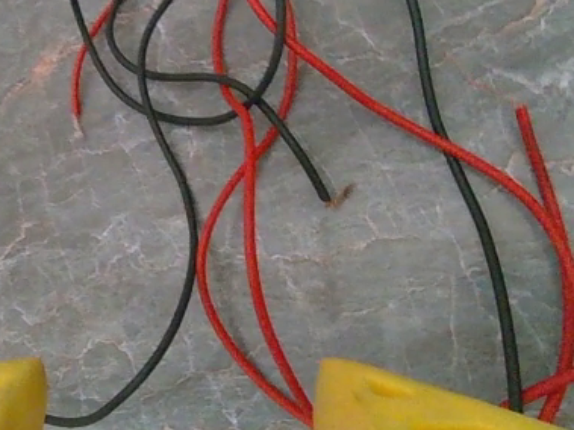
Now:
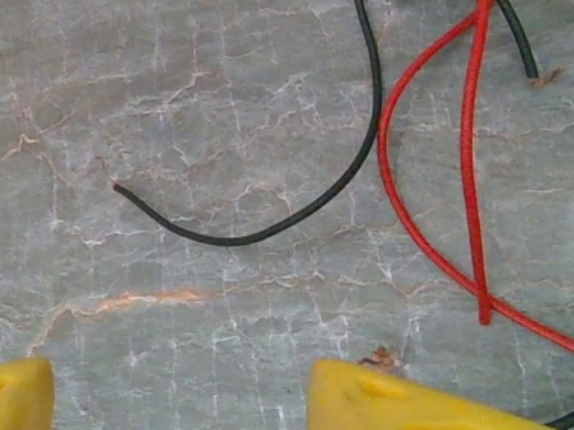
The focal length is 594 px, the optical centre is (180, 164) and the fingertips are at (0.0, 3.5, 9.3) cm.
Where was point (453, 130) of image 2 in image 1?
[268, 259]
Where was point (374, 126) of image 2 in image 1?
[194, 263]
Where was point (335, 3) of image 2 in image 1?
[142, 137]
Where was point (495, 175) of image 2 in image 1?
[314, 301]
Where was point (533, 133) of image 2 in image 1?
[340, 253]
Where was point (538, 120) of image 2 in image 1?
[342, 239]
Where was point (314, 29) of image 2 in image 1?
[126, 166]
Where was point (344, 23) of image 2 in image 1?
[153, 157]
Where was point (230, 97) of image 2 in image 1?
[60, 247]
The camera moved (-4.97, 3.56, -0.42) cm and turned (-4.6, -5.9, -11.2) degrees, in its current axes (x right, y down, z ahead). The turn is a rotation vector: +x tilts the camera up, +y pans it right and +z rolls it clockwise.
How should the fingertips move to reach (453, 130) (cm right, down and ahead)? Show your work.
Same point in image 1: (268, 259)
Lens distortion: small
Without the rotation = (268, 259) rotated by (4.6, 5.9, 11.2) degrees = (314, 234)
Shift in x = 314 - 453 = -139 px
Pixels from centre = 314 - 180 = 134 px
Depth = (focal length * move right - pixels from centre * move ahead) / shift = (594 * (-4.97) - 134 * (-0.42)) / (-139) = (-2952.18 - (-56.28)) / (-139) = -2895.9 / (-139) = 20.8 cm
Right of the camera = (x - centre x) * depth / focal length = (453 - 180) * 20.8 / 594 = 9.6 cm
Down from the camera = (y - centre y) * depth / focal length = (130 - 164) * 20.8 / 594 = -1.2 cm
From the fingertips = (right, down, depth) - fingertips = (9.6, -1.2, 20.8) - (0.0, 3.5, 9.3) = (9.6, -4.7, 11.5) cm
Would closing now pinch that exact spot? no
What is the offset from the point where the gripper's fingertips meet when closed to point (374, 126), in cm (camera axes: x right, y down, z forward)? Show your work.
Same point in image 1: (194, 263)
Lens distortion: small
Without the rotation = (194, 263) rotated by (4.6, 5.9, 11.2) degrees = (240, 222)
Shift in x = 240 - 374 = -134 px
Pixels from centre = 240 - 180 = 60 px
Depth = (focal length * move right - pixels from centre * move ahead) / shift = (594 * (-4.97) - 60 * (-0.42)) / (-134) = (-2952.18 - (-25.2)) / (-134) = -2926.98 / (-134) = 21.8 cm
Right of the camera = (x - centre x) * depth / focal length = (374 - 180) * 21.8 / 594 = 7.1 cm
Down from the camera = (y - centre y) * depth / focal length = (126 - 164) * 21.8 / 594 = -1.4 cm
From the fingertips = (right, down, depth) - fingertips = (7.1, -1.4, 21.8) - (0.0, 3.5, 9.3) = (7.1, -4.9, 12.5) cm
Would closing now pinch that exact spot? no
